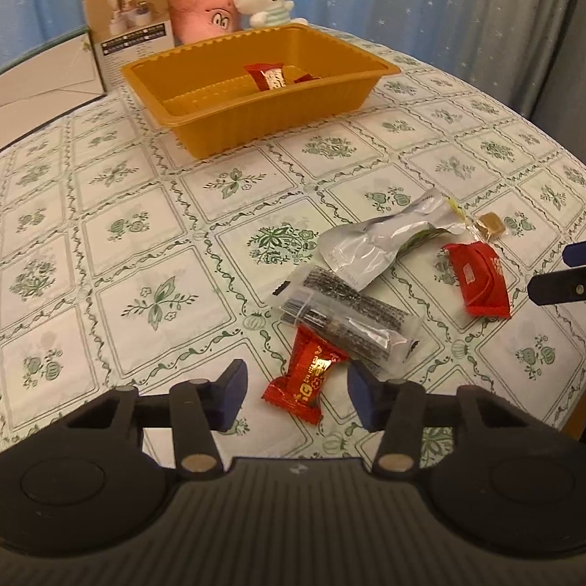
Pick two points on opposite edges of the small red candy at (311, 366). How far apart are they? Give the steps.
True size: about 4.4 cm
Edge pixels: (288, 412), (325, 341)
Apparent size = sqrt((325 - 288)^2 + (412 - 341)^2) = 80 px
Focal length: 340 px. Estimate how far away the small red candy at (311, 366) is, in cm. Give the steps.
Distance = focal length * true size / apparent size = 340 * 4.4 / 80 = 18.7 cm
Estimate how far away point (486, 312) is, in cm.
20.1
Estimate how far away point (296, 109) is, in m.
0.305
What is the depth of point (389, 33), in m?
0.770
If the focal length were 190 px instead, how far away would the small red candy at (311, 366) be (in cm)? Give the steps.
Distance = focal length * true size / apparent size = 190 * 4.4 / 80 = 10.5 cm
